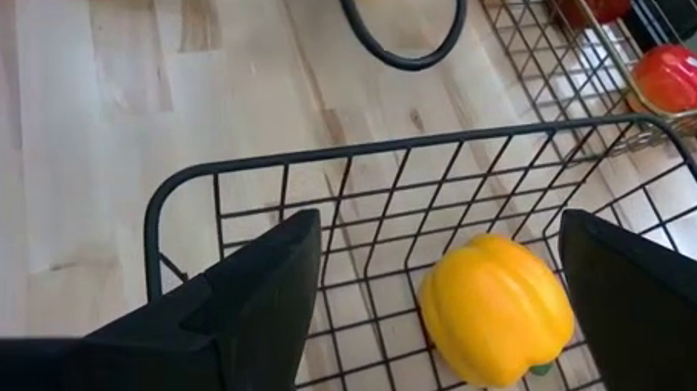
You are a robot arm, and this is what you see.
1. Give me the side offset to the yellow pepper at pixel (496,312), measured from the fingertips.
right: 3.7 cm
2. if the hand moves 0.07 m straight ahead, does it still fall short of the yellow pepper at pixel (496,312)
yep
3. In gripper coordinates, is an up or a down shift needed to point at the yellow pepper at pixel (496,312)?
down
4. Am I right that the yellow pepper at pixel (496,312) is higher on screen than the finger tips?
nope
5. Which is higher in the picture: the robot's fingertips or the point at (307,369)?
the robot's fingertips
